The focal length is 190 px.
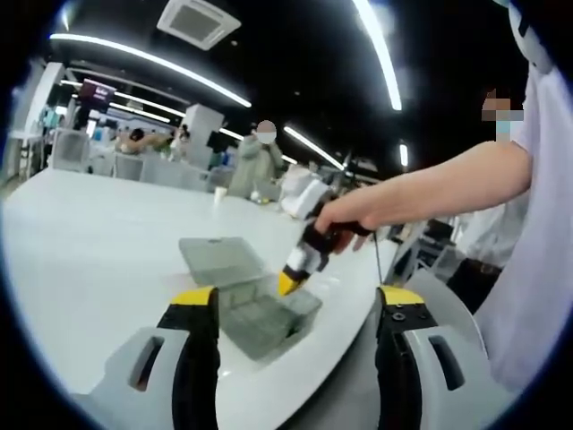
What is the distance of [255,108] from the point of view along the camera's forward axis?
14.466 ft

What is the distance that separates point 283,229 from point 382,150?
462.8 centimetres

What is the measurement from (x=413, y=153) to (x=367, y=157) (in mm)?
1443

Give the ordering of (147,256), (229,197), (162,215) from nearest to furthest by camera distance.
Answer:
(147,256), (162,215), (229,197)

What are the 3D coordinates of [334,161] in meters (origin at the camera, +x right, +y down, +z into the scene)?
(1.181, -1.359, 5.338)

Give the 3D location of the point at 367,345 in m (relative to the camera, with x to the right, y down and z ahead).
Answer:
(0.133, 0.245, 0.258)

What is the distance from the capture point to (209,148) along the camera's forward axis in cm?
364.4

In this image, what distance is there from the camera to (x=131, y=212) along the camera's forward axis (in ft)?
1.462

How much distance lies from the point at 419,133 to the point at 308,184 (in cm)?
411.3

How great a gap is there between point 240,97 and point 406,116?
354.0cm

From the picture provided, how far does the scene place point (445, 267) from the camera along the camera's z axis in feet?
5.328

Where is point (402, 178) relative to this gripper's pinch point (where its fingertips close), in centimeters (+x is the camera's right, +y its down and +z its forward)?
(13.0, -8.5, 7.2)

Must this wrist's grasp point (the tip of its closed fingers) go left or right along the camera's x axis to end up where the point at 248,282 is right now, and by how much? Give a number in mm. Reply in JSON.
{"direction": "left", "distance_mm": 76}

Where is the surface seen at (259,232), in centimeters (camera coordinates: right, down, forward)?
(-14.1, 9.8, 77.2)

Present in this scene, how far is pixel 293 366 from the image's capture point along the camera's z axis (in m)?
0.189

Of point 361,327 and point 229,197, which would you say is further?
point 229,197

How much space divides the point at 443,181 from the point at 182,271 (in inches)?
17.62

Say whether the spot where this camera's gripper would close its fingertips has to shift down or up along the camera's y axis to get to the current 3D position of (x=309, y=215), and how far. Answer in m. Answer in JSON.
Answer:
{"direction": "up", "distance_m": 0.041}

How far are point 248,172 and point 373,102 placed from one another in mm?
2777

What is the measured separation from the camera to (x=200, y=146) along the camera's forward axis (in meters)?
4.747

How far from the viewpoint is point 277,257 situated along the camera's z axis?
1.871 feet

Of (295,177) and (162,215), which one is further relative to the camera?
(162,215)

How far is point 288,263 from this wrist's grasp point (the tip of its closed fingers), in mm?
144

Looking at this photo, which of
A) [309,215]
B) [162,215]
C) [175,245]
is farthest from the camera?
[162,215]

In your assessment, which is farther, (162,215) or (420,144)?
(420,144)

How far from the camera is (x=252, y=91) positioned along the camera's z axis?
11.934 feet

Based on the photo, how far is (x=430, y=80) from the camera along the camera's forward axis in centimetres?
168.8
